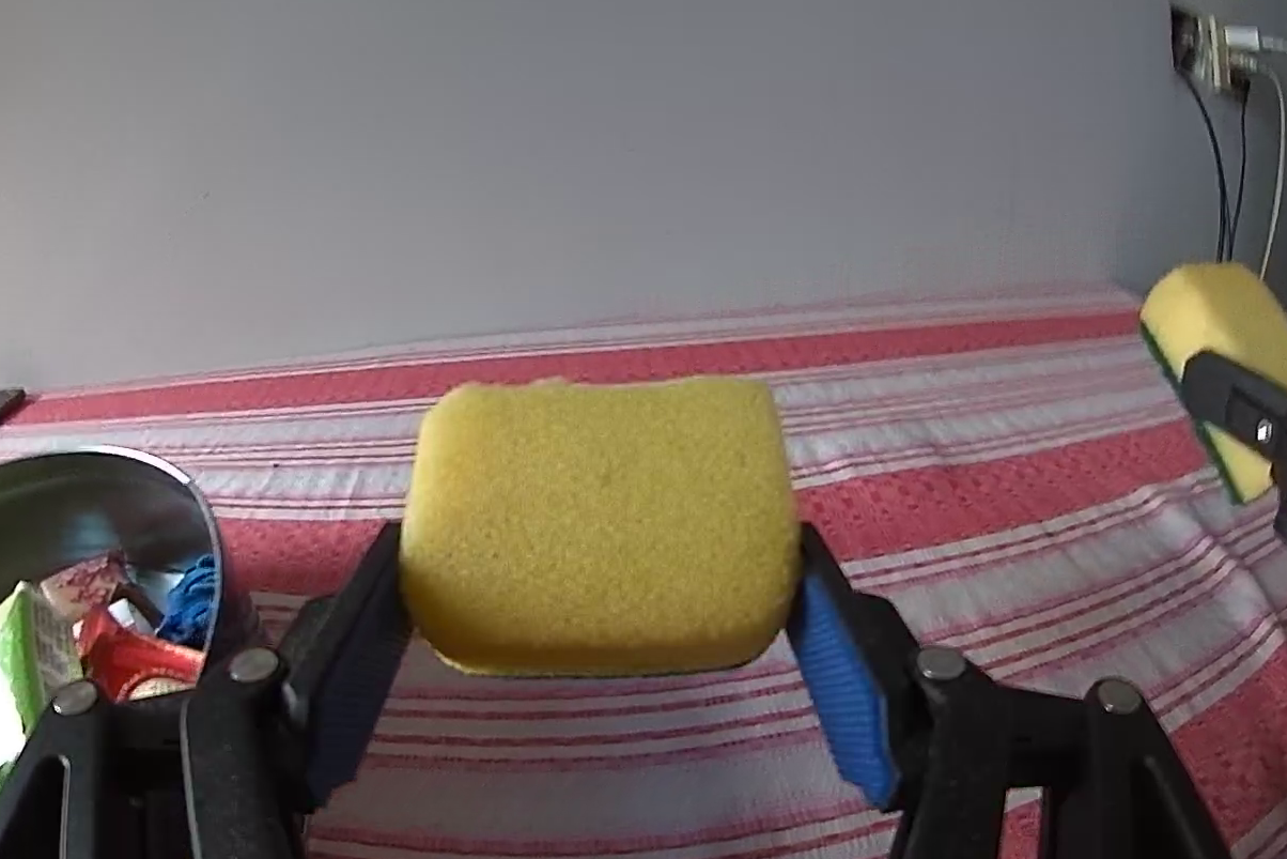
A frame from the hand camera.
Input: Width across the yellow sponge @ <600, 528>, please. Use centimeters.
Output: 6.5 centimeters
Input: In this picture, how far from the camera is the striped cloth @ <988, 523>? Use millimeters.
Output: 236 millimeters
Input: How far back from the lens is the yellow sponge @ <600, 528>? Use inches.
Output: 4.0 inches
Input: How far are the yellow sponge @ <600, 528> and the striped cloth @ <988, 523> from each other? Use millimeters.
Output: 217 millimeters
